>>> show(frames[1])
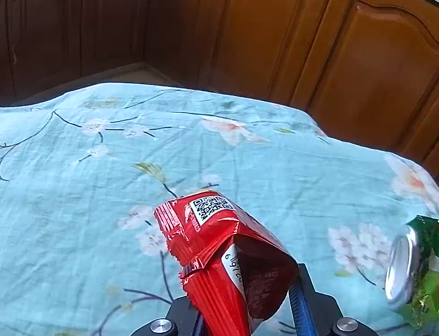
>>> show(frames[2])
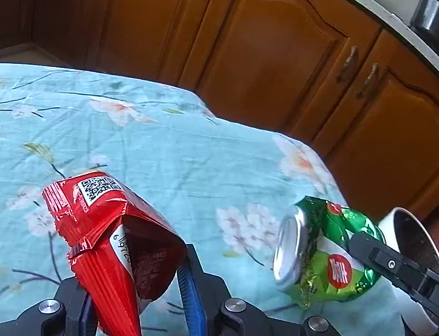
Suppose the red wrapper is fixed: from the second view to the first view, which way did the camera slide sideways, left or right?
Left.
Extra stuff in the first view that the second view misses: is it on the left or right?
Left.
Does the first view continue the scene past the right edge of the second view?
No.
